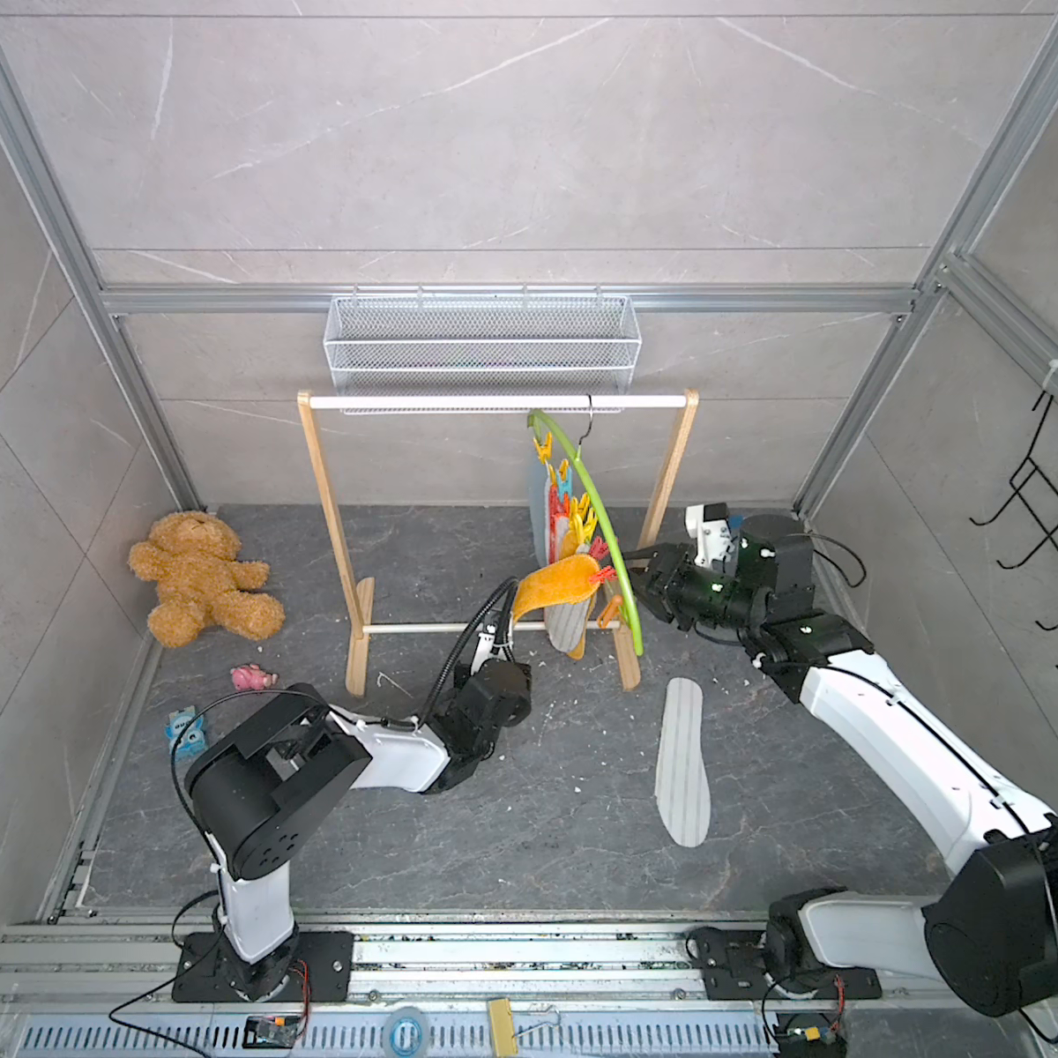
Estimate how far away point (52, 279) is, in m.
0.860
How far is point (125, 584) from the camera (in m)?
1.003
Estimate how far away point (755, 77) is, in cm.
74.6
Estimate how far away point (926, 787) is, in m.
0.467
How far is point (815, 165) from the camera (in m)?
0.824
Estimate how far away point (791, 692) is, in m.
0.591
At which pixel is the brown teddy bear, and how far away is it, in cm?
(195, 565), 103.5 cm
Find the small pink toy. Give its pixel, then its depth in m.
(249, 677), 0.965 m
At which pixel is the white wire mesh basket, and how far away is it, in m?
(380, 339), 0.938 m
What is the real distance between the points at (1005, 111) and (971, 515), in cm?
48.8
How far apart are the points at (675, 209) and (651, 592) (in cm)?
53.1
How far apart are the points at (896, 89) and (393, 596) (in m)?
0.950
